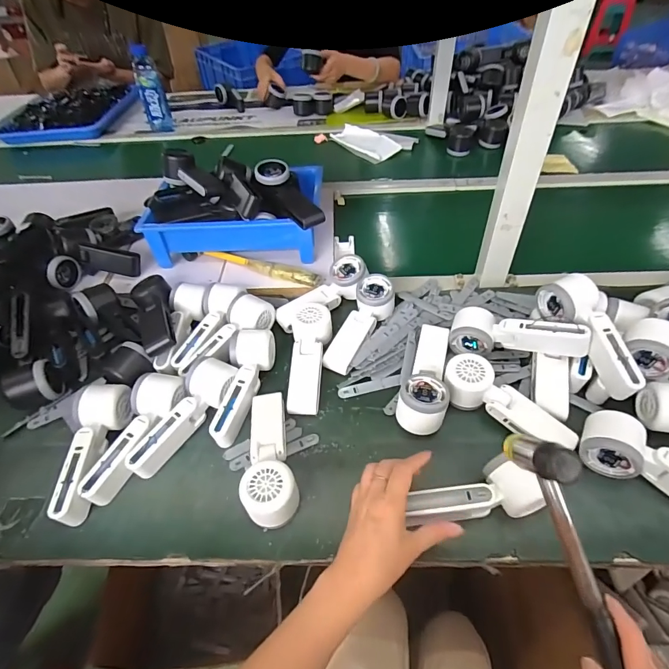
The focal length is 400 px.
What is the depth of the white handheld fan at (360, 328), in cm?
60.6
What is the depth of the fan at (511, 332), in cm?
53.7
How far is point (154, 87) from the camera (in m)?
1.147
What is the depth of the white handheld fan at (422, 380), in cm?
52.8
